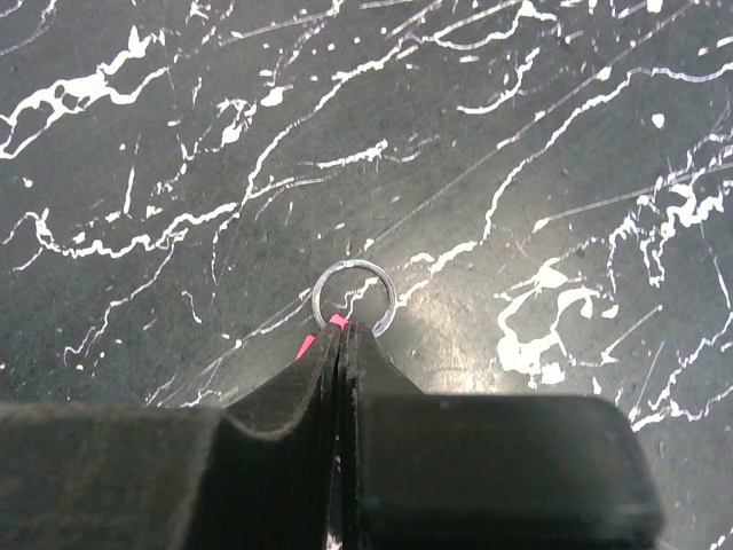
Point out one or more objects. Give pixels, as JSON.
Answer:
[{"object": "thin metal keyring", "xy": [353, 296]}]

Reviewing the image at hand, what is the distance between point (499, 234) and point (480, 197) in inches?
0.61

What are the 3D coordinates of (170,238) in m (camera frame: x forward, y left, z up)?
(0.169, 0.074, 0.015)

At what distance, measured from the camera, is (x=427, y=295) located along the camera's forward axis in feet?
0.531

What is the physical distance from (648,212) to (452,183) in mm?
72

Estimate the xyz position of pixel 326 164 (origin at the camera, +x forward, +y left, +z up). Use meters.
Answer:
(0.170, 0.015, 0.043)

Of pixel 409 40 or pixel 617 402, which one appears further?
pixel 409 40

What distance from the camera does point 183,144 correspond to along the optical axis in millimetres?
174

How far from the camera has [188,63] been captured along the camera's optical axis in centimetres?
17.9

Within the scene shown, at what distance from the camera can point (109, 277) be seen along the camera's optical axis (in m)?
0.168

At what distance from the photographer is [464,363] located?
15.8 centimetres

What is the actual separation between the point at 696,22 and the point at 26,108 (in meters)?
0.266

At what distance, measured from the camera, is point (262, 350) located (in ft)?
0.529

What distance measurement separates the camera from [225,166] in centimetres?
17.2

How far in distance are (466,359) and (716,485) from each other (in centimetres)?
9.2

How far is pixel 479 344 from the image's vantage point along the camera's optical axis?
159mm
